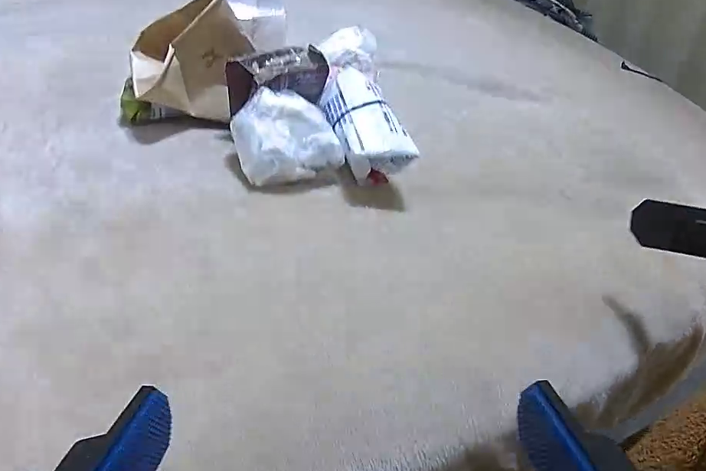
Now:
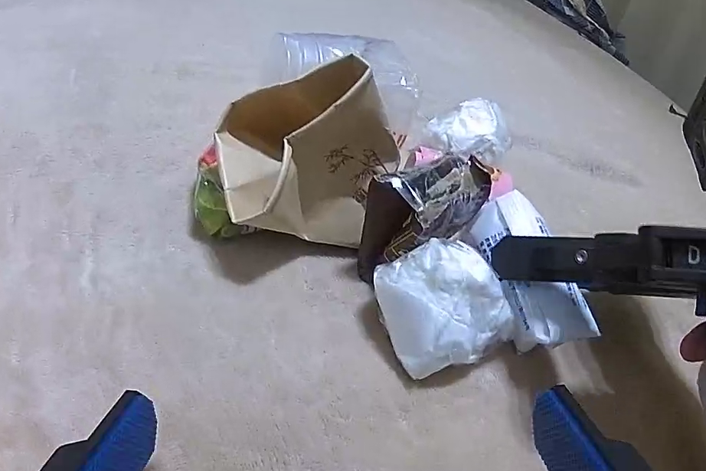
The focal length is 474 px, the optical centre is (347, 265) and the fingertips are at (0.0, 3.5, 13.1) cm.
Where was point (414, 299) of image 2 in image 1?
[246, 123]
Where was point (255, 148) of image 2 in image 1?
[157, 58]
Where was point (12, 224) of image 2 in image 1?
[2, 130]
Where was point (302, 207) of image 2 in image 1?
[187, 91]
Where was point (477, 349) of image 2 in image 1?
[304, 163]
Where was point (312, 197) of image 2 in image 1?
[194, 85]
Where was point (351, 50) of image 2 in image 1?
out of view
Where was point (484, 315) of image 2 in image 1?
[304, 136]
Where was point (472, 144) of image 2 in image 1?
[339, 55]
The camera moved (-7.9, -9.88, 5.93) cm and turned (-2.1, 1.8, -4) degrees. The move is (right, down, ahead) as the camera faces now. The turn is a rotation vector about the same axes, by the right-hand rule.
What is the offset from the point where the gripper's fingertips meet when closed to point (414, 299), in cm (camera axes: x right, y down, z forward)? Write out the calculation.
In image 1: (246, 123)
Lens distortion: small
Without the rotation = (246, 123) rotated by (2.1, -1.8, 4) degrees = (240, 95)
Shift in y = 95 - 299 = -204 px
Pixels from centre = 95 - 265 = -170 px
Depth = (focal length * move down - pixels from centre * move ahead) / shift = (474 * (-9.88) - (-170) * 5.93) / (-204) = (-4683.12 - (-1008.1)) / (-204) = -3675.02 / (-204) = 18.0 cm
Right of the camera = (x - centre x) * depth / focal length = (414 - 347) * 18.0 / 474 = 2.5 cm
Down from the camera = (y - centre y) * depth / focal length = (299 - 265) * 18.0 / 474 = 1.3 cm
Offset = (right, down, depth) - fingertips = (2.5, 1.3, 18.0) - (0.0, 3.5, 13.1) = (2.5, -2.2, 4.9) cm
Between the fingers? no
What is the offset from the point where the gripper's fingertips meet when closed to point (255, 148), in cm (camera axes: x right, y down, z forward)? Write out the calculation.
In image 1: (157, 58)
Lens distortion: too large to triangulate
Depth ≈ 19.1 cm
Right of the camera ≈ -3.9 cm
Down from the camera ≈ -4.9 cm
Offset = (right, down, depth) - fingertips = (-3.9, -4.9, 19.1) - (0.0, 3.5, 13.1) = (-3.9, -8.4, 6.0) cm
Between the fingers? no
